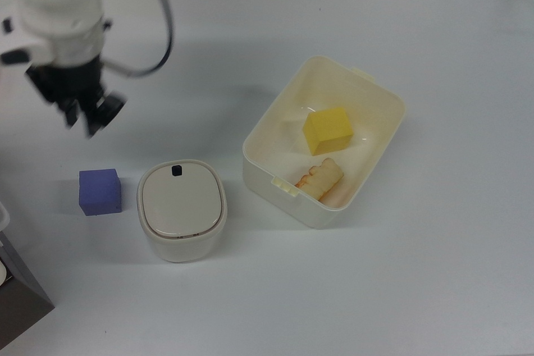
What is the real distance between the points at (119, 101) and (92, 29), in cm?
12.9
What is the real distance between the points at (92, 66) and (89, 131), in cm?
14.9
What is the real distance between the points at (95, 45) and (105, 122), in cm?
14.0
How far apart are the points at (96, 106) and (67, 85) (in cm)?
9.7
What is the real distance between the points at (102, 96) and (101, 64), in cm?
4.7
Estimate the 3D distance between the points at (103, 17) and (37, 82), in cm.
17.1
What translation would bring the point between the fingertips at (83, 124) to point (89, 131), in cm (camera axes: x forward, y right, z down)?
-1.7, 1.3, 1.0
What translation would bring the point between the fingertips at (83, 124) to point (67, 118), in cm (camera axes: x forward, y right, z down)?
-1.8, -1.9, -0.7
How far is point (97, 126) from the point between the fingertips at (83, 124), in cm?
3.5
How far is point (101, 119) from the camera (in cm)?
66.5
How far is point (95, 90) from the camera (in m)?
0.618
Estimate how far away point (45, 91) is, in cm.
67.0
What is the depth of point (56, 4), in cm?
47.5
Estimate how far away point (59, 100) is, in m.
0.662
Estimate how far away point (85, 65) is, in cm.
56.8
